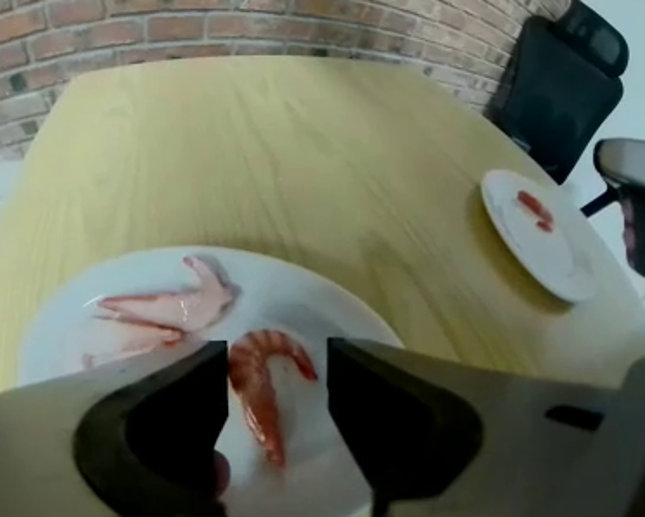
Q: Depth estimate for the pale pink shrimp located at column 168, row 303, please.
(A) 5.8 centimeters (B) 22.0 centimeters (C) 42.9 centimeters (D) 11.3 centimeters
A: D
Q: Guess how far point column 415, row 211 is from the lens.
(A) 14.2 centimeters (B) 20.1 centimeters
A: B
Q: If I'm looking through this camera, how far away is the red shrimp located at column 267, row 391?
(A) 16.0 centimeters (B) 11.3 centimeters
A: B
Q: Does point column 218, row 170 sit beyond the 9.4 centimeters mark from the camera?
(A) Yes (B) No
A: A
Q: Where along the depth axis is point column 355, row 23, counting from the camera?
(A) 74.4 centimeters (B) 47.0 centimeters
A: B
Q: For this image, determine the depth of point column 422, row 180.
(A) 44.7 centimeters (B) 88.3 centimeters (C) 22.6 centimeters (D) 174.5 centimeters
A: C
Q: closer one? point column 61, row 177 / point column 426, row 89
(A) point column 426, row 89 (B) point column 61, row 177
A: B
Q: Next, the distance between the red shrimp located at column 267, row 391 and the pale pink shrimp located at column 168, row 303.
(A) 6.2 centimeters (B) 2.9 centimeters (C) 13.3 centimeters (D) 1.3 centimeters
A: A
